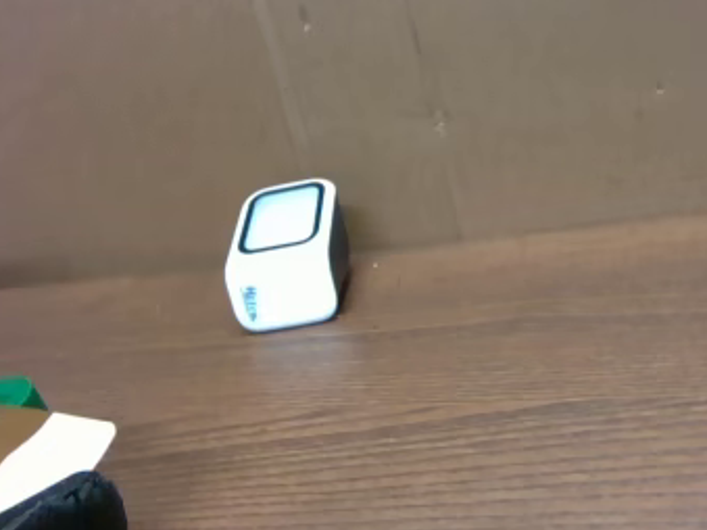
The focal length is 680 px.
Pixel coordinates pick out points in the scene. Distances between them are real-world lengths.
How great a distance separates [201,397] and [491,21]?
1.240 feet

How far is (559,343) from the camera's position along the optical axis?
0.447 metres

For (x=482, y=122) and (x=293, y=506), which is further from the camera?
(x=482, y=122)

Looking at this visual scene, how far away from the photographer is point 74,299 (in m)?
0.790

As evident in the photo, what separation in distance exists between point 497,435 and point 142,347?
0.360 meters

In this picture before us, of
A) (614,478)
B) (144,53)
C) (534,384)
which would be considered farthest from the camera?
(144,53)

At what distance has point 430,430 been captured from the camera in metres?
0.405

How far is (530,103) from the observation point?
1.882ft

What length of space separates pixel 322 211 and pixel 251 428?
203 mm

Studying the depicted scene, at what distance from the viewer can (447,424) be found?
406 millimetres

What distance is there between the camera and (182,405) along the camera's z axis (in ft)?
1.689

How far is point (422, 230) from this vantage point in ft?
2.194

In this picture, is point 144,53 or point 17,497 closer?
point 17,497

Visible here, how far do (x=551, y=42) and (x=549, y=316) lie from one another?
0.233 metres

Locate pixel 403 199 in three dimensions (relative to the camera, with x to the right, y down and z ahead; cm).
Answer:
(5.1, -6.4, 66.0)

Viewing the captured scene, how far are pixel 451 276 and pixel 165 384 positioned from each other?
247 millimetres

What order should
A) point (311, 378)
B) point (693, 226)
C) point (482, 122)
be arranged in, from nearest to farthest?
1. point (311, 378)
2. point (693, 226)
3. point (482, 122)

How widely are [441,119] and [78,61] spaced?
378 mm

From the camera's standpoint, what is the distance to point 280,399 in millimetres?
485

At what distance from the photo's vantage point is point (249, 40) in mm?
643

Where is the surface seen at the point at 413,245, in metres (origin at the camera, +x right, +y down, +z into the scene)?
(0.062, -0.020, 0.677)

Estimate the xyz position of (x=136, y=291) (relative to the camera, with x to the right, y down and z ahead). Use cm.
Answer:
(-22.8, 2.8, 76.5)

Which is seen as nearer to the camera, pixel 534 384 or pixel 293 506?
pixel 293 506
